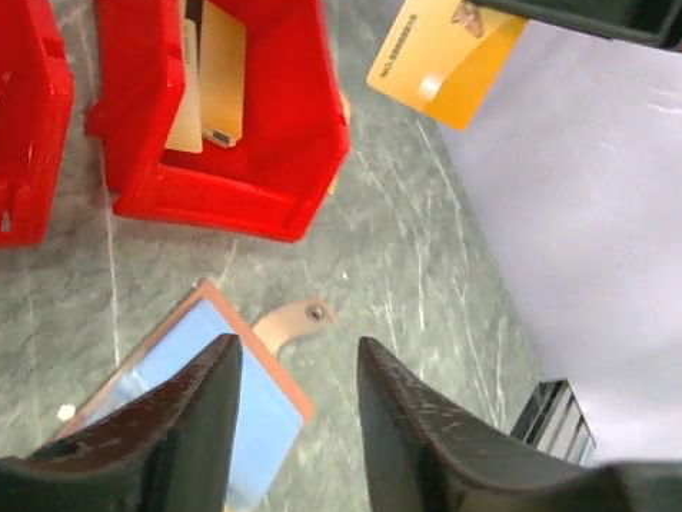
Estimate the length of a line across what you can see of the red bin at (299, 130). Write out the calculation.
Actual span: about 12.8 cm
Edges: (101, 92), (334, 81)
Span in the image = sqrt((334 - 101)^2 + (92 - 81)^2) = 233 px
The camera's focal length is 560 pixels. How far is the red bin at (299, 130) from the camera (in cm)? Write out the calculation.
Distance from the camera = focal length * actual span / span in the image = 560 * 12.8 / 233 = 30.8 cm
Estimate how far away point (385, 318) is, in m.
0.434
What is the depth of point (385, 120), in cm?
51.9
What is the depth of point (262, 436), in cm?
30.2
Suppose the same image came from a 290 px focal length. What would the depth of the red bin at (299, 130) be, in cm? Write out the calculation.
Distance from the camera = focal length * actual span / span in the image = 290 * 12.8 / 233 = 15.9 cm
